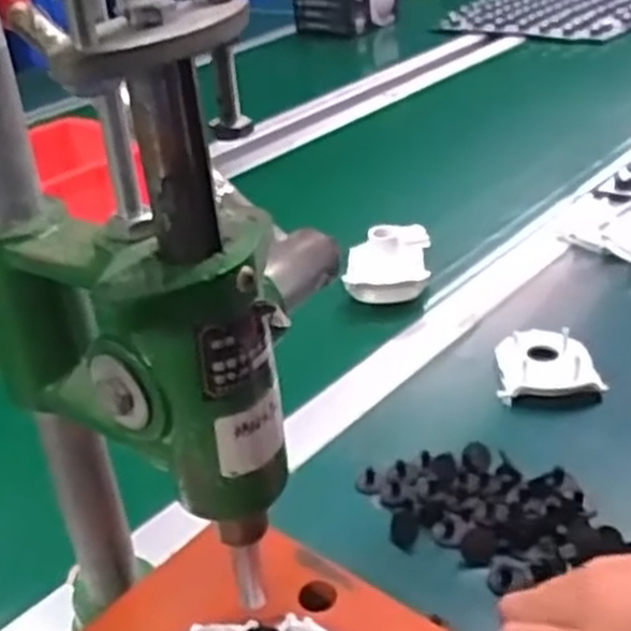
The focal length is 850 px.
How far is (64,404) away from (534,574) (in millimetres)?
278

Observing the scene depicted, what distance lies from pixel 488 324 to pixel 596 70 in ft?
3.07

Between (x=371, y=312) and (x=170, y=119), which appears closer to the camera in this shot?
(x=170, y=119)

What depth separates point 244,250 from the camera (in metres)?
0.27

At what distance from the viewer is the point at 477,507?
1.710 feet

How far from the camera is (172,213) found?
259 millimetres

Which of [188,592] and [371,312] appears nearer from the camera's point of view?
[188,592]

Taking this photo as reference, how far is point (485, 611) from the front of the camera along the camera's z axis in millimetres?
477

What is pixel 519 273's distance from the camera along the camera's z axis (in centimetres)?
80.6

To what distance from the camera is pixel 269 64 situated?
160.8cm

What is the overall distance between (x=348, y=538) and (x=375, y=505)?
0.03m

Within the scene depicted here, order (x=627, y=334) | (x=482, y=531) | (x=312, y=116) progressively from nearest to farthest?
(x=482, y=531)
(x=627, y=334)
(x=312, y=116)

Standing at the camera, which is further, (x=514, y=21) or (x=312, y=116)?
(x=514, y=21)

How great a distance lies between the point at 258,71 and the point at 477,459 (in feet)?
3.98

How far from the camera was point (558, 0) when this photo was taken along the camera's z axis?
5.238 feet

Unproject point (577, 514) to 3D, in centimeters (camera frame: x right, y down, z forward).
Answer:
(14.7, 11.1, 50.2)

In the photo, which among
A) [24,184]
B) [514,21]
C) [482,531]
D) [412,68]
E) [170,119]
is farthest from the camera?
[514,21]

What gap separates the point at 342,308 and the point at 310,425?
0.13m

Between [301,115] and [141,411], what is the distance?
940 millimetres

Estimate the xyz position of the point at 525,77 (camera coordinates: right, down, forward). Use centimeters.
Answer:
(34.6, -39.4, 139.7)

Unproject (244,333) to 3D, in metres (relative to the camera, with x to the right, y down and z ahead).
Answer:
(-0.023, 0.006, 0.276)

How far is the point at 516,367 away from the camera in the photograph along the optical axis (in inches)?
24.50

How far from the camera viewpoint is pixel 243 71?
62.11 inches
